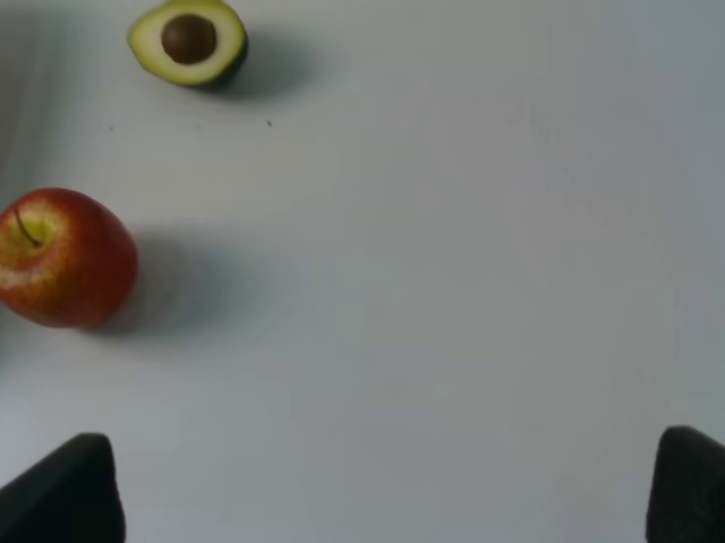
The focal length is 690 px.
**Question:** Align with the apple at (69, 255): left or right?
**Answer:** Left.

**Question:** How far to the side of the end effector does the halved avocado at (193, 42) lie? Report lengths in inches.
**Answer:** 4.1 in to the left.

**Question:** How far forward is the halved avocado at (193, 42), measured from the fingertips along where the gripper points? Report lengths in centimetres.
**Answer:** About 39.1 cm.

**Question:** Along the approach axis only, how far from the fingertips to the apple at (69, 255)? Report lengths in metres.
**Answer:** About 0.260 m.

